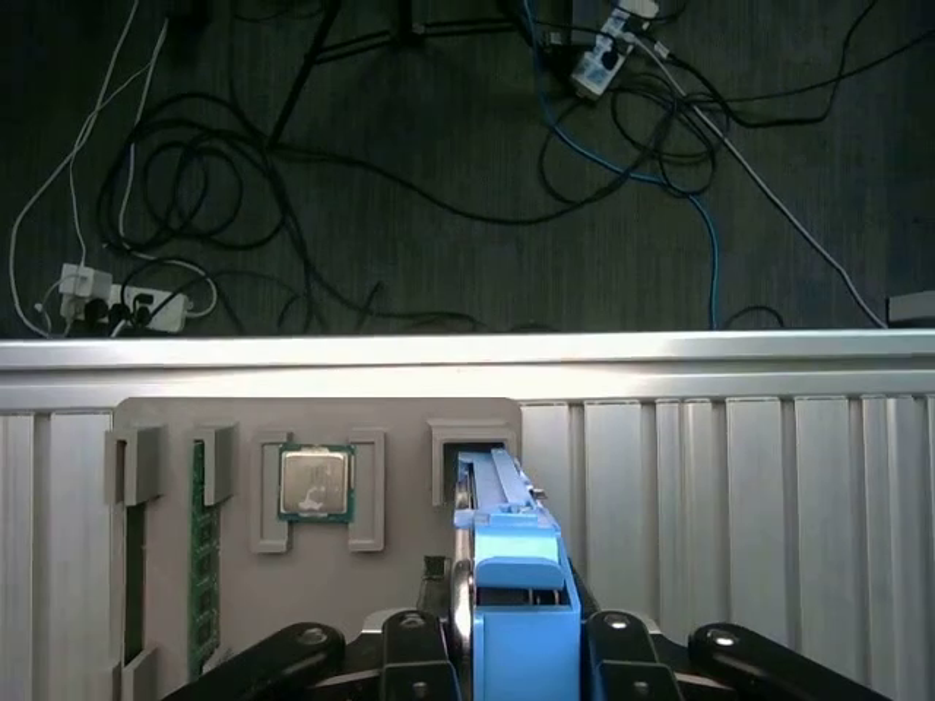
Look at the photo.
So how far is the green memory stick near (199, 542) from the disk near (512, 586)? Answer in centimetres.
Roughly 20.7 cm in a straight line.
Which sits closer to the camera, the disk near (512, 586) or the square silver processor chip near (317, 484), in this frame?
The disk.
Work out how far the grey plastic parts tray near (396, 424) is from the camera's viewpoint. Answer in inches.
Approximately 11.7 in.
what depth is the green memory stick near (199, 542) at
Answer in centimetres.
Approximately 27.0 cm.
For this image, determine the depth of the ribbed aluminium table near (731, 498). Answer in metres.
Estimated at 0.314 m.
